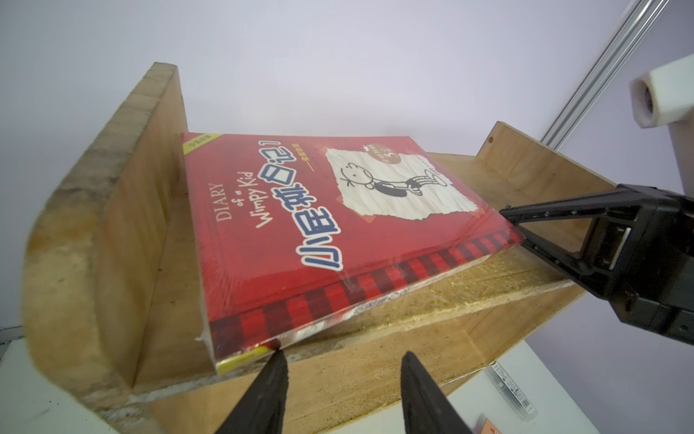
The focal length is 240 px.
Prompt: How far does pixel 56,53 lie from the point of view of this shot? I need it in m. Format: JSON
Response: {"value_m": 0.272}

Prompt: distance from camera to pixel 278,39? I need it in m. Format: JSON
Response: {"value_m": 0.331}

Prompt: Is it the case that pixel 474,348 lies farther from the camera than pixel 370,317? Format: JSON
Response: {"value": true}

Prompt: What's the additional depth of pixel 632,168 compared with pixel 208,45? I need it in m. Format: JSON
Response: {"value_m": 0.208}

